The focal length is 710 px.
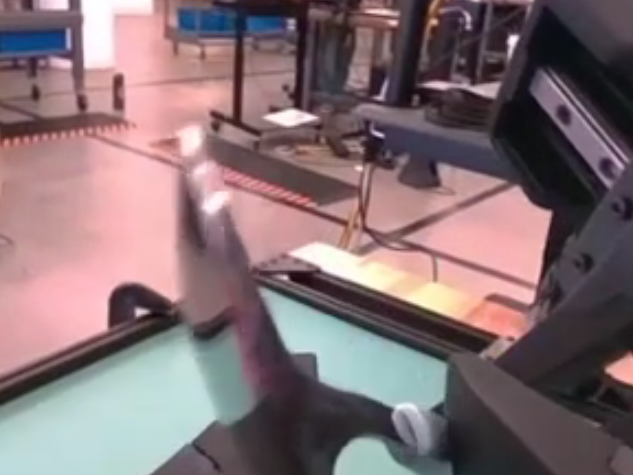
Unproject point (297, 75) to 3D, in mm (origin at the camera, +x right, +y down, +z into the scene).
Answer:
(-129, -1096, 4881)

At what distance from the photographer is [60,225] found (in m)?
3.20

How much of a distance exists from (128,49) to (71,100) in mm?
1085

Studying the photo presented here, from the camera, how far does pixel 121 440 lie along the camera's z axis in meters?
0.56

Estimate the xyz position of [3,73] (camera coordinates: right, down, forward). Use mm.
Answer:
(-2115, -1102, 4820)

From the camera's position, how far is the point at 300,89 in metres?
4.89

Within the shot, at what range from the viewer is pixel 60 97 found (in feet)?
15.93

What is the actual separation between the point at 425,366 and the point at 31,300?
216.0 centimetres

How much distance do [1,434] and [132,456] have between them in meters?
0.11

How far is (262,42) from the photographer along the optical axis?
528.1 centimetres

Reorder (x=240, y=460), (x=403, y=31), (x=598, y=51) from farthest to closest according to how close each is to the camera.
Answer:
1. (x=403, y=31)
2. (x=598, y=51)
3. (x=240, y=460)

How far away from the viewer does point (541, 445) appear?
7.4 centimetres

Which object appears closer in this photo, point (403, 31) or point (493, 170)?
point (493, 170)

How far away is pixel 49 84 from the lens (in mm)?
4994

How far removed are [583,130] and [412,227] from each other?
3334 millimetres

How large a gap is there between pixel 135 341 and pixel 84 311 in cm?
190.1

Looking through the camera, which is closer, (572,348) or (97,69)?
(572,348)

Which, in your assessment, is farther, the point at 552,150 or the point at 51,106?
the point at 51,106

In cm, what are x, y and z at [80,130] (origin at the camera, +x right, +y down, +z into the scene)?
(-152.1, -68.3, 459.6)

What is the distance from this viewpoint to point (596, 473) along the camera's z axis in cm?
6.7

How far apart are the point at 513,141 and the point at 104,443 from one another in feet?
1.50

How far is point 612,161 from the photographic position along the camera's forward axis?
7.17 inches

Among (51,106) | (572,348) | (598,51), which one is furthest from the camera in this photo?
(51,106)
